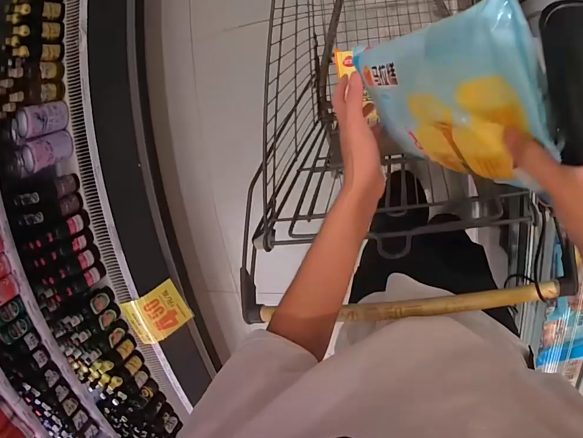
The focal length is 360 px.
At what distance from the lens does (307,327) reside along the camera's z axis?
380mm

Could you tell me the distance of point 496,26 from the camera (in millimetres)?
151

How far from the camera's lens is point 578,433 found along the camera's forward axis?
191 millimetres

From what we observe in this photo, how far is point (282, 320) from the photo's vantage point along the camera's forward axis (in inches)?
15.68

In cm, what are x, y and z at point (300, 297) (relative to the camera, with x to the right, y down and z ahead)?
(0.8, 8.7, 39.7)

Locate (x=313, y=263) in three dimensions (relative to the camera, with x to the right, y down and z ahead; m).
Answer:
(0.022, 0.048, 0.394)

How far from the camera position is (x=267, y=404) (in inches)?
10.33

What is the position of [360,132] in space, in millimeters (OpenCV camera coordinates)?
(71, -90, 364)

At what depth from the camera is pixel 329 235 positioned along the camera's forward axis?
387 millimetres

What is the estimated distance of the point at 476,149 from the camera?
0.787 ft

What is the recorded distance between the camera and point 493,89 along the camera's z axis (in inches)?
7.35

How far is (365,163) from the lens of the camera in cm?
37.0
